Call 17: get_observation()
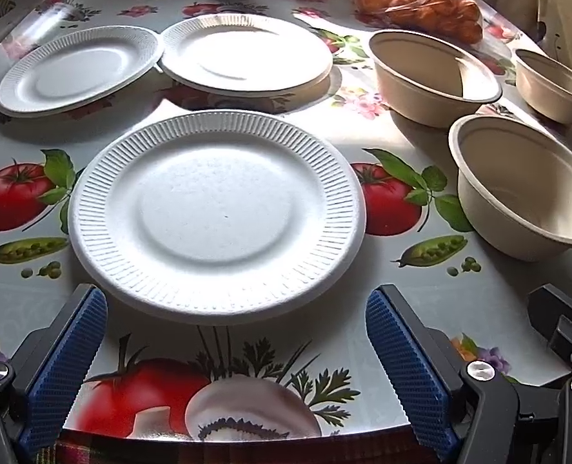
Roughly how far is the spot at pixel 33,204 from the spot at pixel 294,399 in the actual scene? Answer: 20.1 cm
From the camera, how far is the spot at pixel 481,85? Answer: 31.7 cm
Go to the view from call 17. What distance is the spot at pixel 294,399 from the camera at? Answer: 16.7 cm
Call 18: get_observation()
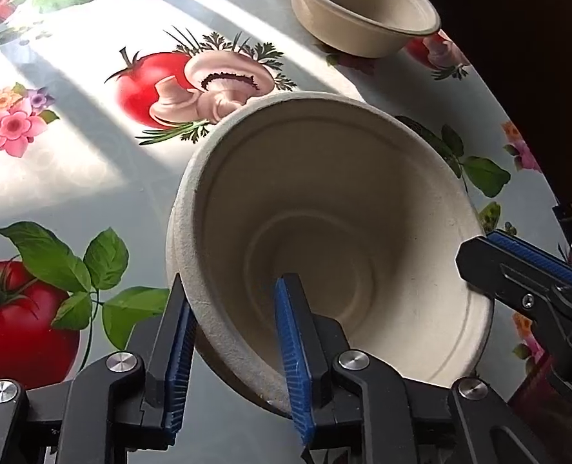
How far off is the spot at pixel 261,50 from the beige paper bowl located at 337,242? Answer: 15.8 cm
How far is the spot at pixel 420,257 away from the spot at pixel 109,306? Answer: 14.3 cm
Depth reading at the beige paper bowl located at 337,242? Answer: 18.7 cm
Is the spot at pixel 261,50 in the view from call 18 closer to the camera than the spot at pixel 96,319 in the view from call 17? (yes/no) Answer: no
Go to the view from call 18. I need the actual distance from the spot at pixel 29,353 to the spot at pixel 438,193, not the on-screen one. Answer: 19.7 cm
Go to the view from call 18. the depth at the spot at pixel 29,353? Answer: 14.0 cm
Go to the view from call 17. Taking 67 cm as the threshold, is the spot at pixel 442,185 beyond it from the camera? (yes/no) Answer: no
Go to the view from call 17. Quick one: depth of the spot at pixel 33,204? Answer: 22.3 cm
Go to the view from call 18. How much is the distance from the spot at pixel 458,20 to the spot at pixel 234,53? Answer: 88.1 cm
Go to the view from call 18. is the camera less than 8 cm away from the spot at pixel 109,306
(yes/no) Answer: no
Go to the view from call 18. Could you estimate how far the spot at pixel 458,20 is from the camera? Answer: 85.2 cm
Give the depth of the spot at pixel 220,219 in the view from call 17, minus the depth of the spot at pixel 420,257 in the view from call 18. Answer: 5.2 cm
